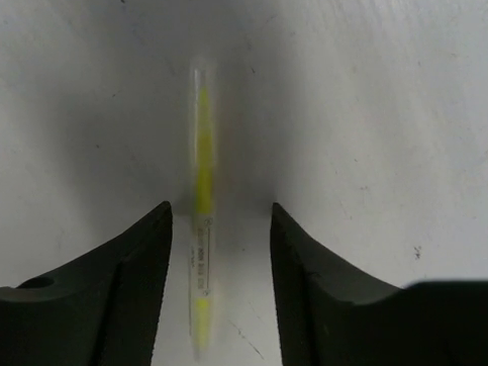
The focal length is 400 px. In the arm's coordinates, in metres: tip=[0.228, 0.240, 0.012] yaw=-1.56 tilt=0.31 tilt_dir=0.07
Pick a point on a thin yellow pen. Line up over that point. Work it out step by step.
Thin yellow pen: at (202, 252)
Where the gripper would land: (220, 210)
Gap right in the image ≈ -0.007 m
Gap up in the image ≈ -0.022 m
Image right, in the arm's axes = (cos(yaw), sin(yaw)) = (cos(-1.56), sin(-1.56)) = (0.011, -1.000)
Image up, in the arm's axes = (-sin(yaw), cos(yaw)) = (1.000, 0.011)
Move = gap right × image right + gap up × image up = -0.007 × (0.011, -1.000) + (-0.022) × (1.000, 0.011) = (-0.022, 0.007) m
Goal = tip + move = (0.228, 0.240) + (-0.022, 0.007) = (0.206, 0.247) m
Distance to move = √((-0.022)² + 0.007²) = 0.023 m
Lined up to begin with (within 0.02 m)? 0.023 ≥ 0.02, so no
